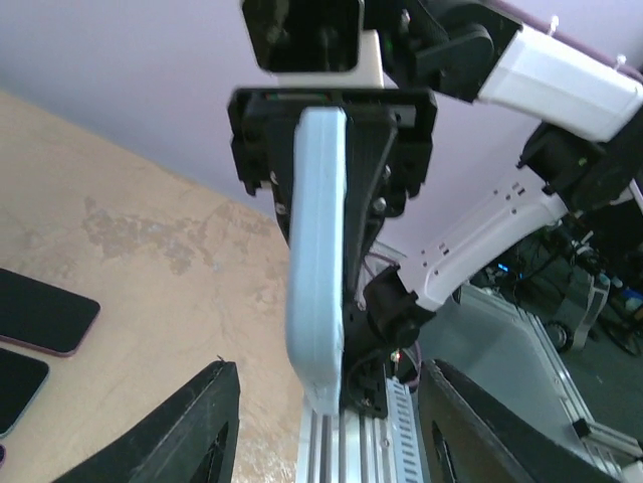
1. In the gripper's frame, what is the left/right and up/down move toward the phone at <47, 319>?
Left 27.8 cm and down 16.4 cm
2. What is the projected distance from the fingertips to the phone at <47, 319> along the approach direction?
24.3 cm
